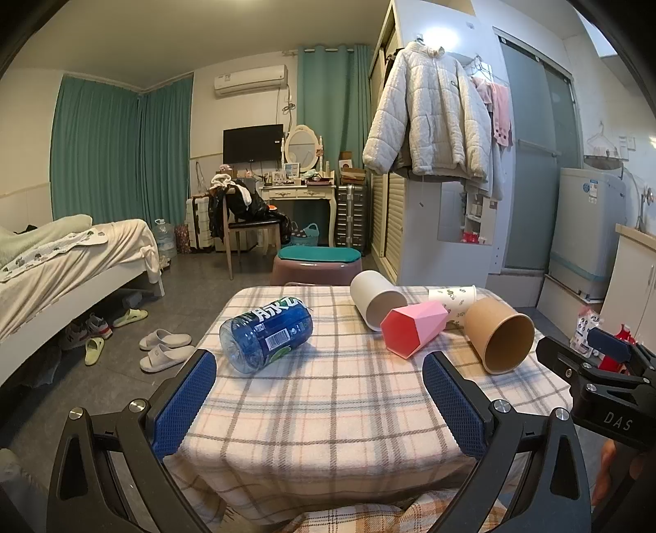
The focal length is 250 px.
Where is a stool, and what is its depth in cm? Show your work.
Location: (317, 262)
Opposite edges: (273, 265), (361, 265)
Size in pixels = 361 − 273 = 88 px
Actual size ≈ 31.6 cm
Distance = focal length × actual size ÷ size in pixels = 250 × 31.6 ÷ 88 = 89.8 cm
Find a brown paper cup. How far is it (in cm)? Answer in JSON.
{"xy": [497, 340], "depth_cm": 30.3}
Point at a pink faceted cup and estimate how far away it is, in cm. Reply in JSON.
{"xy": [412, 325], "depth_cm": 29.5}
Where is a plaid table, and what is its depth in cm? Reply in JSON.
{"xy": [328, 402], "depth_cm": 24.9}
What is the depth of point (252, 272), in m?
2.123
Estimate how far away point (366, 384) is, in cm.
27.4
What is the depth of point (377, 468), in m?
0.173
